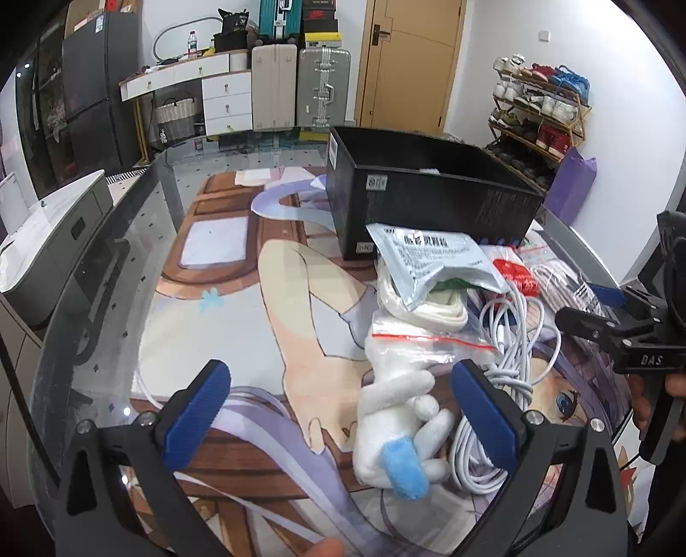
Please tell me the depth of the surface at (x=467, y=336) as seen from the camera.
138 mm.

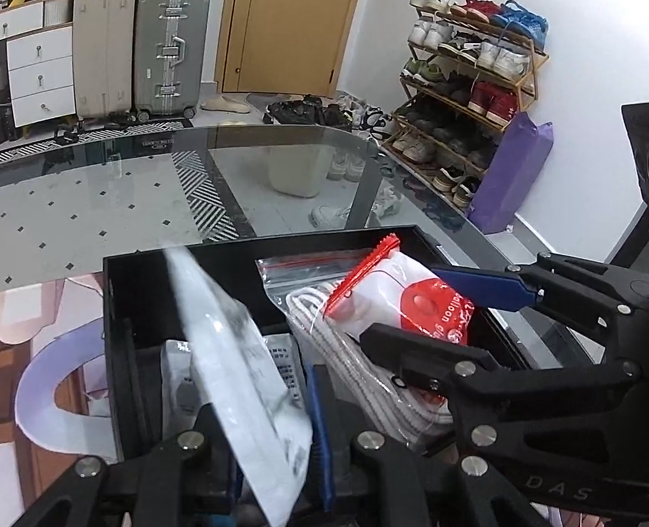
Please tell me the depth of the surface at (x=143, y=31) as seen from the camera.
1140 mm.

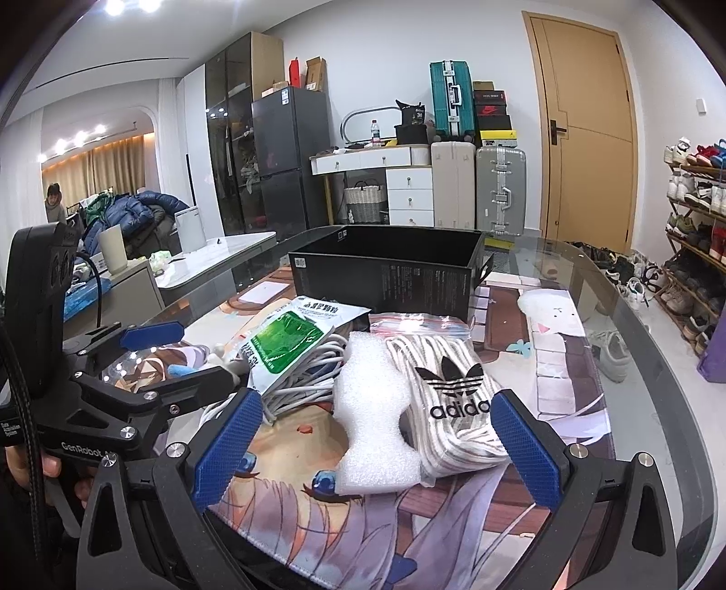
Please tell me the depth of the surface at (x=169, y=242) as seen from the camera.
1417 mm.

